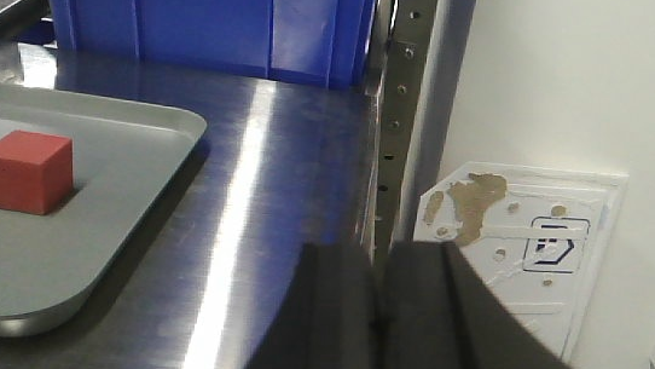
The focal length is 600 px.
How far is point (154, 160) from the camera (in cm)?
42.3
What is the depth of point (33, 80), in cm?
52.9
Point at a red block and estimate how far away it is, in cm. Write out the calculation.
Position in the image: (32, 171)
Opposite edges: (32, 132), (32, 213)
Size in pixels = 213 - 132 = 81 px
Actual size ~ 4.9 cm
Distance from the camera = focal length * actual size / size in pixels = 600 * 4.9 / 81 = 36.3 cm
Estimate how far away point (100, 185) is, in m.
0.384
